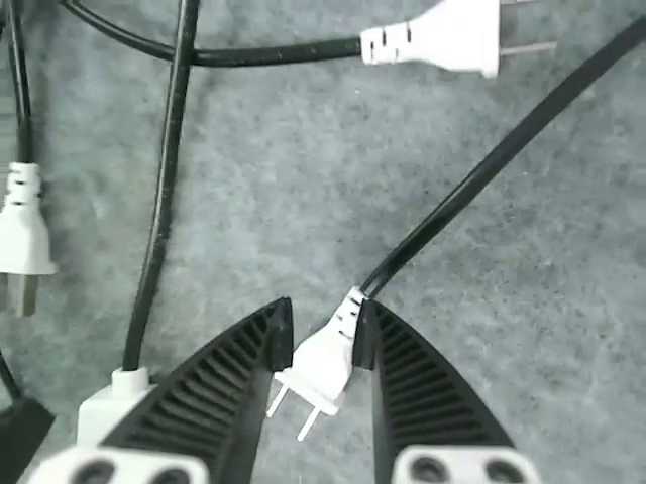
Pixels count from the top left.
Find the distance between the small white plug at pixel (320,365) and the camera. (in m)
0.16 metres
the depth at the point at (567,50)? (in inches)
5 inches
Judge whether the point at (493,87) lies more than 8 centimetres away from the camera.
yes
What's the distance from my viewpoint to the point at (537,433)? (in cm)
15 centimetres
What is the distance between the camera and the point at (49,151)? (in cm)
18 centimetres
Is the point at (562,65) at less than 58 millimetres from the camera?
no
